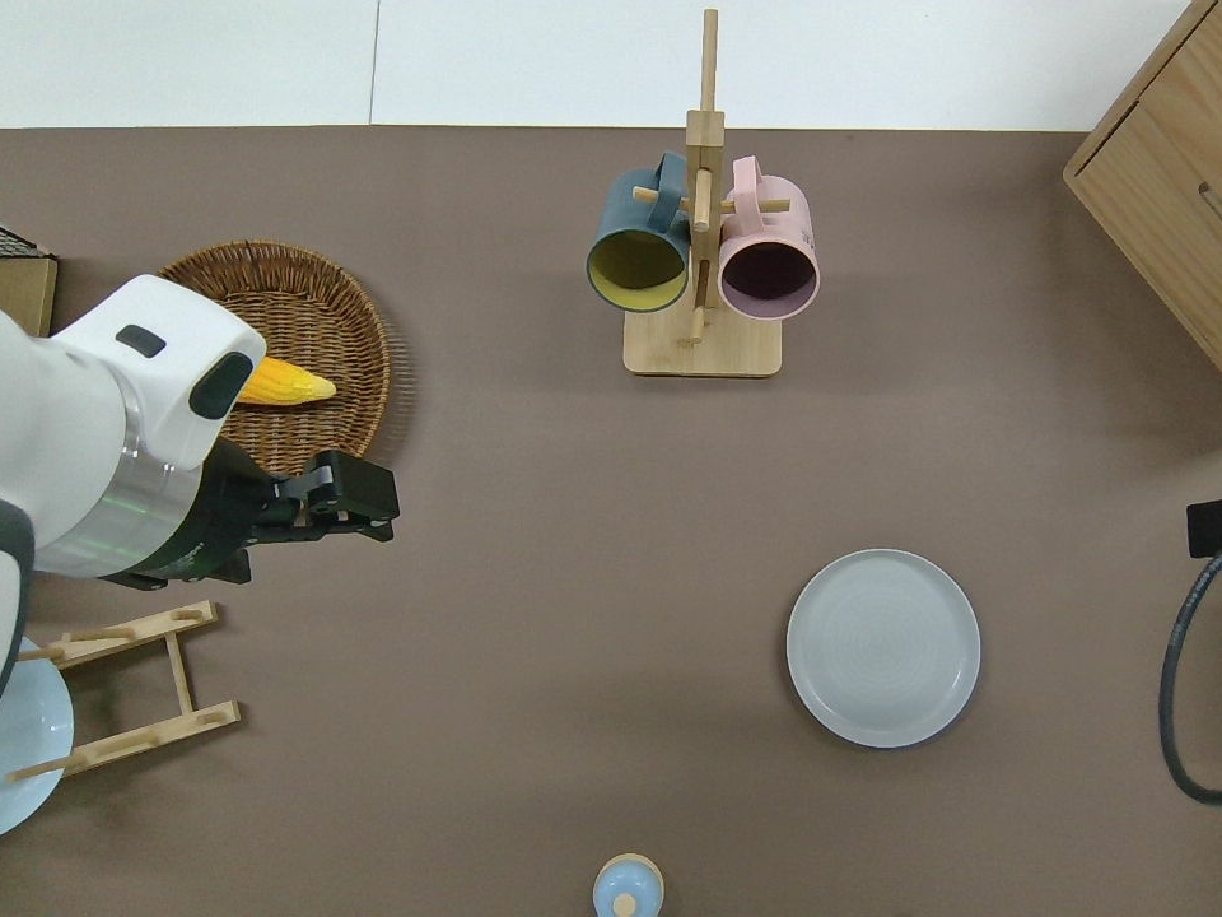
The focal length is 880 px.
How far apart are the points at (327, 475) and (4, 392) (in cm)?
16.9
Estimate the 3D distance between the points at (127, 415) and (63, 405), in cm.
2.7
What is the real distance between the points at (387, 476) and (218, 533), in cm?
10.3
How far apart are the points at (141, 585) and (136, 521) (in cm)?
16.8
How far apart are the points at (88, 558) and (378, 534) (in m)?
0.18
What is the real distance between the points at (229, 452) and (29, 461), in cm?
11.7
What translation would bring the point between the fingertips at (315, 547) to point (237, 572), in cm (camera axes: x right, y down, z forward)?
-4.1, 1.4, -1.2
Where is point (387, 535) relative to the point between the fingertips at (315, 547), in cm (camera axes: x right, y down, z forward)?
4.9, -0.8, -1.0
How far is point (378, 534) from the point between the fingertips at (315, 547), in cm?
5.4
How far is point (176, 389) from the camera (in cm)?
36.0
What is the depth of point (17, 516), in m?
0.29
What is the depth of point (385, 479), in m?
0.50
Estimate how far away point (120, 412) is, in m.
0.34
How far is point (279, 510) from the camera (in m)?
0.45
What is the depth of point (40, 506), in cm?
31.2
